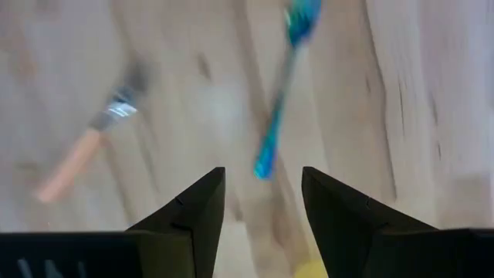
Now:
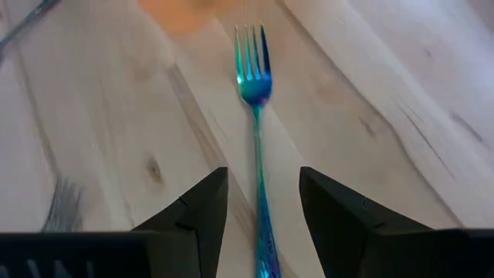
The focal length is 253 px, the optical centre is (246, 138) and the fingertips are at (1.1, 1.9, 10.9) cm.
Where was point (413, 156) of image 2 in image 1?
[387, 114]
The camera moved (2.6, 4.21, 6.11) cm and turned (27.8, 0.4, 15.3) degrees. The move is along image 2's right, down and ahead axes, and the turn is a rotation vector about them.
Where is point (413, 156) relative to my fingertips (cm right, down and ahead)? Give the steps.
Match in image 1: (387, 114)
Lens distortion: small
Corrected for the turn = (387, 114) rotated by (-27.8, -0.4, -15.3) degrees = (395, 201)
Disparity in y = 201 - 156 = 45 px
Pixels from centre = 201 - 138 = 63 px
Depth = (focal length × move down - pixels from centre × move ahead) / disparity = (253 × 4.21 - 63 × 6.11) / 45 = (1065.13 - 384.93) / 45 = 680.2 / 45 = 15.1 cm
Right of the camera ≈ 10.1 cm
Down from the camera ≈ 1.1 cm
From the fingertips = (right, down, depth) - fingertips = (10.1, 1.1, 15.1) - (1.1, 1.9, 10.9) = (9.0, -0.8, 4.2) cm
Is that point where the fingertips would close? no
